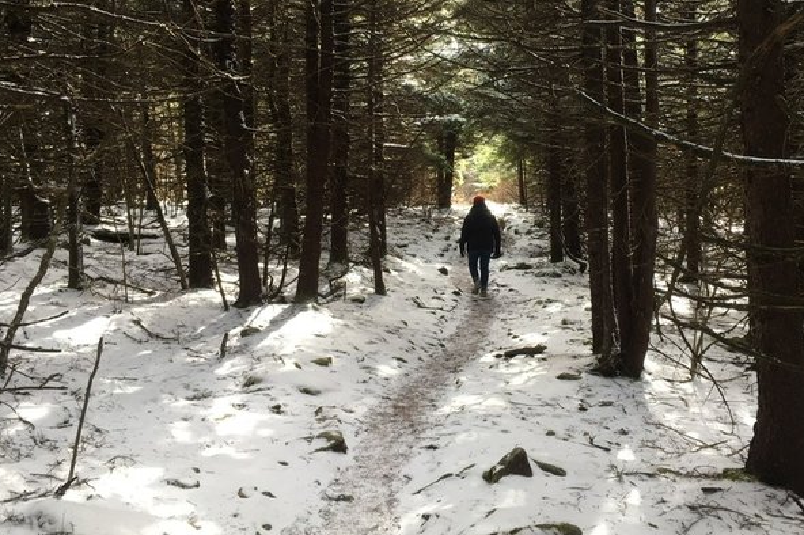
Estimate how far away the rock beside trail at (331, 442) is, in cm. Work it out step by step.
Opposite edges: (314, 438), (346, 442)
True size ≈ 32.6 cm
Size in pixels = √((346 - 314)² + (442 - 438)²) = 32 px
Focal length ≈ 650 px
Distance from the camera = focal length × true size / size in pixels = 650 × 32.6 / 32 = 662.2 cm
